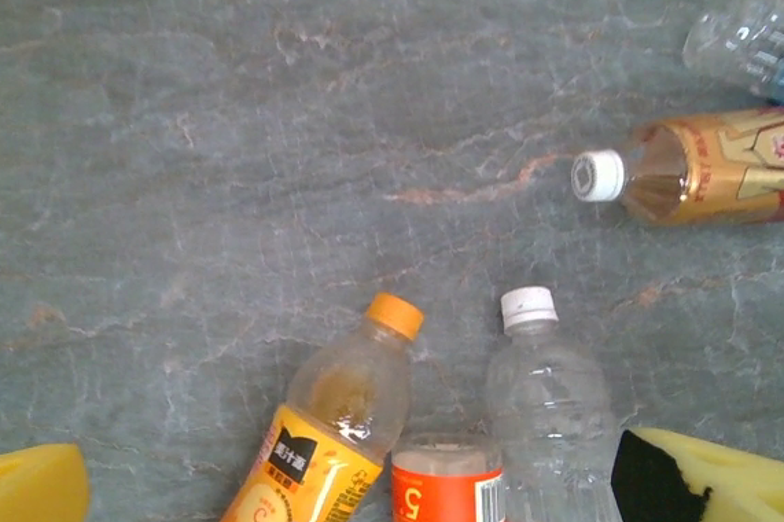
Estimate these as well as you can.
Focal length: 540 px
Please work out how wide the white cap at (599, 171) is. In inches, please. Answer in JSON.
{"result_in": 1.2}

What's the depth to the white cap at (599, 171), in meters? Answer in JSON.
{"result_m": 0.314}

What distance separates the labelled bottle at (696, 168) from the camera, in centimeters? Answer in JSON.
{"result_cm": 30.1}

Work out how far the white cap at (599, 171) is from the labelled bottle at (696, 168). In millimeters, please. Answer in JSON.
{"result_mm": 51}

